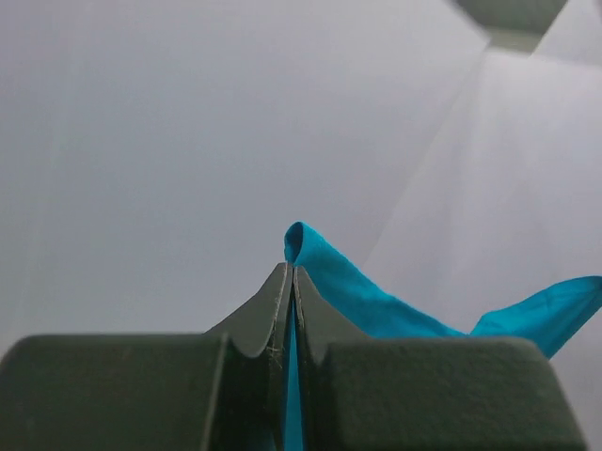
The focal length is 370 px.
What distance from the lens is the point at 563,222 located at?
74.8 centimetres

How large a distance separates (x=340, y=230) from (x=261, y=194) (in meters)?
0.283

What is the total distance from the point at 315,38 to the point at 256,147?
0.757ft

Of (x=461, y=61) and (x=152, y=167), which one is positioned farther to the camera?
(x=461, y=61)

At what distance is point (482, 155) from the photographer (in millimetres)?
889

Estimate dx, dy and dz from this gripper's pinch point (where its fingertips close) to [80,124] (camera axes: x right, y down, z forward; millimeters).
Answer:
(-316, -173, 394)

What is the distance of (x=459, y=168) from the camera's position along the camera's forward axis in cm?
92.7

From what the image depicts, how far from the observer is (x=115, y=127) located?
57.1 centimetres

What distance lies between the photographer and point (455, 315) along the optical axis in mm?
883

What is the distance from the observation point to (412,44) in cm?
81.3

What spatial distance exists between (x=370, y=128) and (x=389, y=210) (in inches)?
11.12

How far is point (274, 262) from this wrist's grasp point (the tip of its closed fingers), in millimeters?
755

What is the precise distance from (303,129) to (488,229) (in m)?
0.491

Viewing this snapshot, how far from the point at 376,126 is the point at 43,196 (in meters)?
0.685

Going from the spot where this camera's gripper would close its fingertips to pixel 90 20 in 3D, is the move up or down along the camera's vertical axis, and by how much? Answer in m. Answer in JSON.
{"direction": "up", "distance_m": 0.301}

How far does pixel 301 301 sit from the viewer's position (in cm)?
10.2

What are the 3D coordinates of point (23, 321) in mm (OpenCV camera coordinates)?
(-469, 162, 634)

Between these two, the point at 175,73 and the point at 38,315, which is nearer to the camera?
the point at 175,73

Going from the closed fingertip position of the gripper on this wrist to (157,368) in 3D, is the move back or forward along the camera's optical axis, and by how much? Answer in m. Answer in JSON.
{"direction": "back", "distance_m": 0.118}

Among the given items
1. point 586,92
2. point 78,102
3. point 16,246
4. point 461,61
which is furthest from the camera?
point 461,61

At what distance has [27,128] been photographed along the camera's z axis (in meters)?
0.510

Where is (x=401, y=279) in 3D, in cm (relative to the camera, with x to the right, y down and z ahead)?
(29.3, 13.8, 100.5)

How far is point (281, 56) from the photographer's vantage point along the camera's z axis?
663 millimetres

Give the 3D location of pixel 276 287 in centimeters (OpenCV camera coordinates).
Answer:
(-0.5, 1.8, 11.3)

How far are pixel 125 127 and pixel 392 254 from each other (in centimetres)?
74.8

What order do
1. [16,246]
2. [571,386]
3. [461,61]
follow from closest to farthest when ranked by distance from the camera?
[16,246]
[571,386]
[461,61]

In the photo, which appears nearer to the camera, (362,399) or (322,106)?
(362,399)
